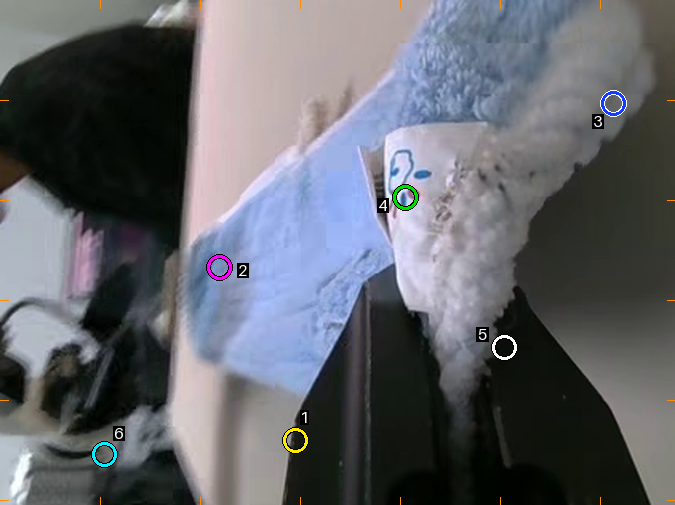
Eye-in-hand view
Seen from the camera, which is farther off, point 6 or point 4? I'd go with point 6.
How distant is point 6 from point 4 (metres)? Somewhere around 0.45 m.
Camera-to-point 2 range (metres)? 0.32 m.
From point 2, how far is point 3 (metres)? Estimated: 0.26 m.
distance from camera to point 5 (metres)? It's 0.06 m away.
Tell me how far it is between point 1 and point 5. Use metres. Approximately 0.02 m.
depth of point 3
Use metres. It's roughly 0.08 m from the lens.
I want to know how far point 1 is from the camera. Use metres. 0.06 m from the camera.
